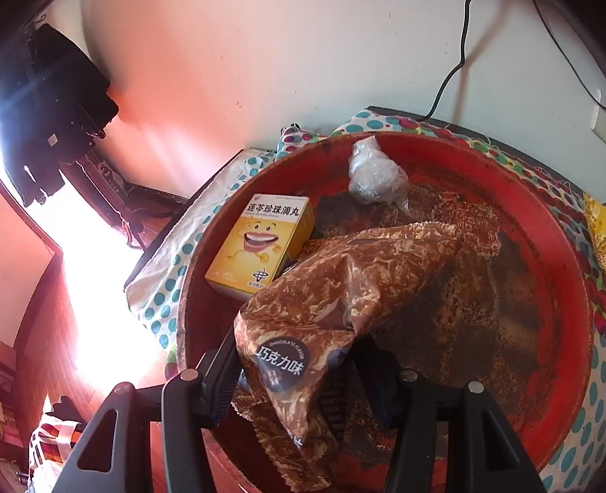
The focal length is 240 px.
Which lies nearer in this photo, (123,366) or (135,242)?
(123,366)

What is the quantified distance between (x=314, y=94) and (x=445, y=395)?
0.501 metres

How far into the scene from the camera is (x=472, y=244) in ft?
0.563

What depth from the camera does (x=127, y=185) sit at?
1.627 m

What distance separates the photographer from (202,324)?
0.477ft

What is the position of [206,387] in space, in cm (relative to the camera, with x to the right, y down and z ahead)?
(-3.3, 4.8, 6.7)

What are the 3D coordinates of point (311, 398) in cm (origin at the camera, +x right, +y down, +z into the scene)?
(0.3, 4.9, 6.6)

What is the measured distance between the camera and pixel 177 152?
0.847 metres

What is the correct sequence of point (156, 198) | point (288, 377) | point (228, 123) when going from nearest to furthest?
point (288, 377) < point (228, 123) < point (156, 198)

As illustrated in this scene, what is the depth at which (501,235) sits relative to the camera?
170mm

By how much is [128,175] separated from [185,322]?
6.502ft

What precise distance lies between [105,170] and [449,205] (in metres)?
2.266

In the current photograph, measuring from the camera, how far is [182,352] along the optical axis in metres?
0.120

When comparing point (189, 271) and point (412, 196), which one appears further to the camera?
point (412, 196)

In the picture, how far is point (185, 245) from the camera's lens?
0.442 m

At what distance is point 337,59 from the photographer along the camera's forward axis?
1.071ft

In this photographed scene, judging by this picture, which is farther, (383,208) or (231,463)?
(383,208)

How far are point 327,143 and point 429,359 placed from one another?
0.210 m

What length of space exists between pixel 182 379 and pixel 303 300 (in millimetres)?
56

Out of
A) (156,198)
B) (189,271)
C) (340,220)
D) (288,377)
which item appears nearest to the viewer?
(288,377)

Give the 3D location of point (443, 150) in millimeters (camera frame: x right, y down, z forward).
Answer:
(149, -104, 208)

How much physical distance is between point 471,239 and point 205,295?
8.83 inches

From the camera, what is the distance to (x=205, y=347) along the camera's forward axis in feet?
0.450
